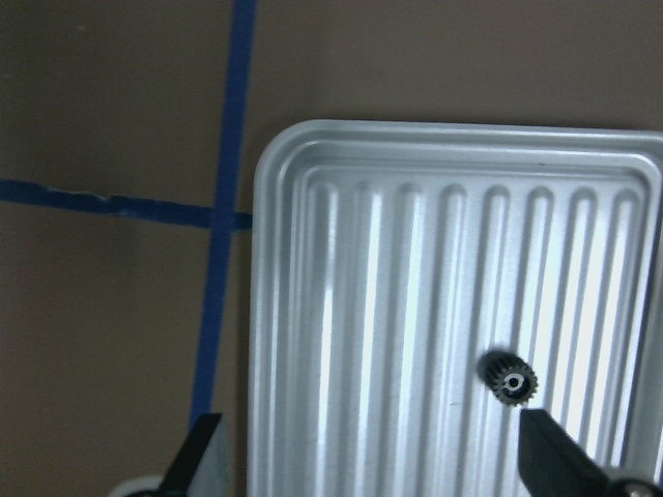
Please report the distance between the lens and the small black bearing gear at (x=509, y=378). 218 mm.
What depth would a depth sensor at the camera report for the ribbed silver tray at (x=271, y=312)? 213 mm.
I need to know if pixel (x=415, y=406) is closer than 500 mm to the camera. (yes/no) Yes.
